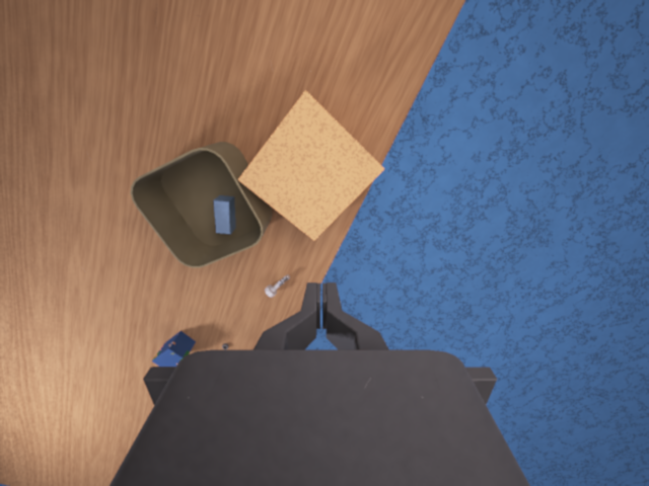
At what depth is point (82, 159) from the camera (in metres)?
0.46

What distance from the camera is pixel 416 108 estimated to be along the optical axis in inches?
40.30

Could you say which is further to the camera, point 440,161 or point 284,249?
point 440,161

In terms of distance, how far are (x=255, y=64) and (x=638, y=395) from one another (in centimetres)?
270.2

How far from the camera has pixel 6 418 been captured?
0.78 m

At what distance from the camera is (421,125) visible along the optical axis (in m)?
1.05

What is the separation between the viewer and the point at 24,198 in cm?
49.4

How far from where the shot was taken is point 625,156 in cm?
108.6

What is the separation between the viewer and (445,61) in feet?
3.14

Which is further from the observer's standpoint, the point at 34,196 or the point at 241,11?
the point at 34,196

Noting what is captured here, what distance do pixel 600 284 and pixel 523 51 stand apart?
116.5cm

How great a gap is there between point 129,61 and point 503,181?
49.68 inches

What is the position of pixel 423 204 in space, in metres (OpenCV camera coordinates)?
(0.426, -0.168, 1.184)

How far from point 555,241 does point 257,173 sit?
4.718ft

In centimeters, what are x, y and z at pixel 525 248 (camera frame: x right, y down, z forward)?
(93.0, 2.6, 126.9)

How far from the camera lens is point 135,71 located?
1.330 ft
